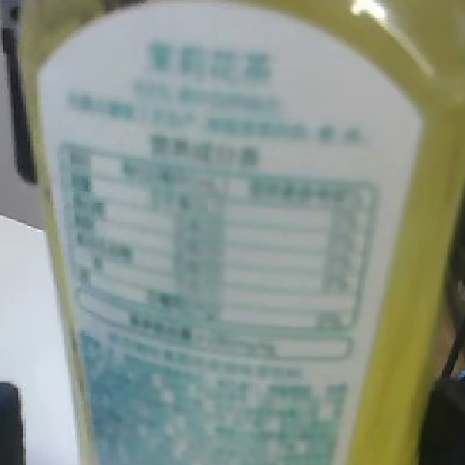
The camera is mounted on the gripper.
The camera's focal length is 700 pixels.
The bottle label at column 231, row 154: lateral and vertical shift needed to align the TCP?
A. 0 mm right, 56 mm down
B. 0 mm right, 56 mm up
B
How far away from the viewer does the bottle label at column 231, row 154 sit?
A. 72 mm
B. 38 mm
A
